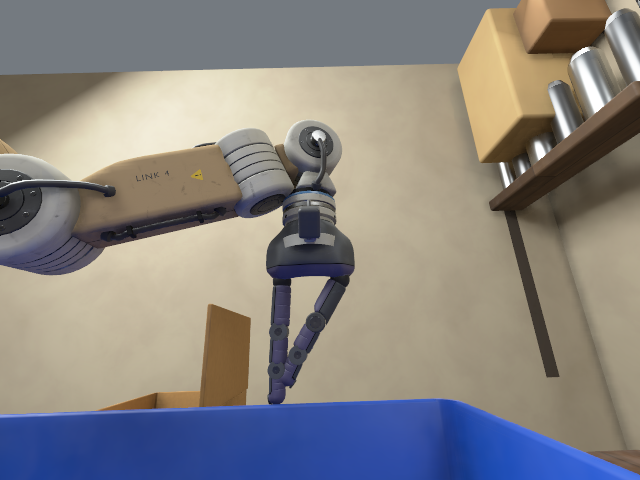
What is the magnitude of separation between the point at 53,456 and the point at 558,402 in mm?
1454

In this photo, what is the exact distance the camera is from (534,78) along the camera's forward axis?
1127 mm

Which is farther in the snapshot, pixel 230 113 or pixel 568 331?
pixel 230 113

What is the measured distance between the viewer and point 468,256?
1284 millimetres

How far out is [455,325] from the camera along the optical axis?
1.191 metres

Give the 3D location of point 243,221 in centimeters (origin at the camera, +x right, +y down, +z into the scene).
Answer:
(-34.2, -8.3, 133.7)

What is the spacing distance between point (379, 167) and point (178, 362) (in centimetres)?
119.5

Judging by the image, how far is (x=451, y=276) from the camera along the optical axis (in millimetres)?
1256

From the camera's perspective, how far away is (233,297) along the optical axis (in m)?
1.227

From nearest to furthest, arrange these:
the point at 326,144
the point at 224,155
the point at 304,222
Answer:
the point at 304,222
the point at 224,155
the point at 326,144

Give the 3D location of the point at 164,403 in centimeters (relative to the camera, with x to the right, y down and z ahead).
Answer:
(-26.5, 27.8, 50.9)

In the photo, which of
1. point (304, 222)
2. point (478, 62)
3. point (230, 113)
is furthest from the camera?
point (230, 113)

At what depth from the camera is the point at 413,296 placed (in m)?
1.229

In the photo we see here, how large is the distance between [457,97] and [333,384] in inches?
59.75

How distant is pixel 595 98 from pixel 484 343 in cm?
90.0

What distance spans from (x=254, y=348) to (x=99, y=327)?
62.6 centimetres

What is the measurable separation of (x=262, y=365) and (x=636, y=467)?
0.992 metres

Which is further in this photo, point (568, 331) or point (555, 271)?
point (555, 271)

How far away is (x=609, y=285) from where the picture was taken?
1.101 metres

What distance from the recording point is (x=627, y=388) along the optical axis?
3.437 ft

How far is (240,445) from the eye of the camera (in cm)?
25.6

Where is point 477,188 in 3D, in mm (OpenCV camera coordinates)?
(732, -240, 1391)

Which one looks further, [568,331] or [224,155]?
[568,331]
